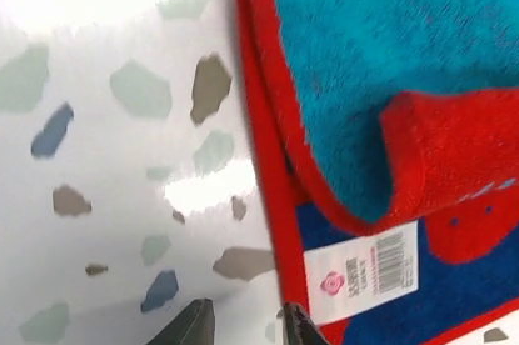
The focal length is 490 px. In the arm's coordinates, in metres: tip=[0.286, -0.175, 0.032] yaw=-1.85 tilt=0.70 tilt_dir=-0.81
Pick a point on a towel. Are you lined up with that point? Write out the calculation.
Towel: pixel (458, 81)
Spot straight below the gripper: (224, 287)
Error right in the picture ≈ 0.087 m
Error up in the picture ≈ 0.070 m
Picture right, in the arm's axes = (cos(yaw), sin(yaw)) = (cos(-1.85), sin(-1.85)) = (-0.276, -0.961)
Picture up, in the arm's axes = (-sin(yaw), cos(yaw)) = (0.961, -0.276)
Move = error right × picture right + error up × picture up = 0.087 × (-0.276, -0.961) + 0.070 × (0.961, -0.276) = (0.043, -0.103) m
Goal = tip + move = (0.286, -0.175) + (0.043, -0.103) = (0.329, -0.278) m
Distance to move = √(0.043² + (-0.103)²) = 0.112 m
Lined up (within 0.02 m)? 0.112 ≥ 0.02, so no
